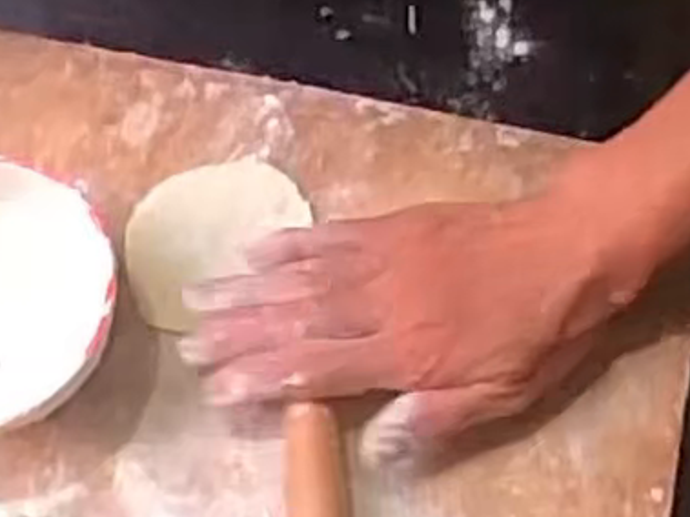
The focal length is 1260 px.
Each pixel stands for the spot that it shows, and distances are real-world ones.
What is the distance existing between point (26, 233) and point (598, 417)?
0.810ft

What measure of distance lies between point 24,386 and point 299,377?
0.113m

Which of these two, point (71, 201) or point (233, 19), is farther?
point (233, 19)

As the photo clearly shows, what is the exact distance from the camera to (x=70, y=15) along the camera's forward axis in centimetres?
78.0

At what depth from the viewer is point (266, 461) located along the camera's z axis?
511 millimetres

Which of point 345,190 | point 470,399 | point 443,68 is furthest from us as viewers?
point 443,68

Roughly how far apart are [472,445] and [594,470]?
5.0 centimetres

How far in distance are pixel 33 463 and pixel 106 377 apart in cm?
4.6

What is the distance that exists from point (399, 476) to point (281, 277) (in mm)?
92

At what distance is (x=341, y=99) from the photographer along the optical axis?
0.578 m

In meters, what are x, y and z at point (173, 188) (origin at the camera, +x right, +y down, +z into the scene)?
(-0.076, -0.031, 0.556)

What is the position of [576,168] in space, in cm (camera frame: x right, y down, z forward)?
(9.1, -3.5, 49.2)

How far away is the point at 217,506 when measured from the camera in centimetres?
50.2

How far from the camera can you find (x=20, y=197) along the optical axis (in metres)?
0.526

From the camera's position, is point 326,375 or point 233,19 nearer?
point 326,375

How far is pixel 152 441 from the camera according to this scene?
0.514m

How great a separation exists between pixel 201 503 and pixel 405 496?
82 millimetres

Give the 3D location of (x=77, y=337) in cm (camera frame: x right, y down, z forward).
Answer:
(-10.4, 3.1, 48.9)

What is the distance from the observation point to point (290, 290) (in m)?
0.502

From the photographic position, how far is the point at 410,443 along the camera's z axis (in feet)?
1.602

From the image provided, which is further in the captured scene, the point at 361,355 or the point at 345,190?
the point at 345,190

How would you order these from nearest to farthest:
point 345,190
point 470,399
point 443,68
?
point 470,399 < point 345,190 < point 443,68

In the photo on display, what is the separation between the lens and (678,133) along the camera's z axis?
468 millimetres
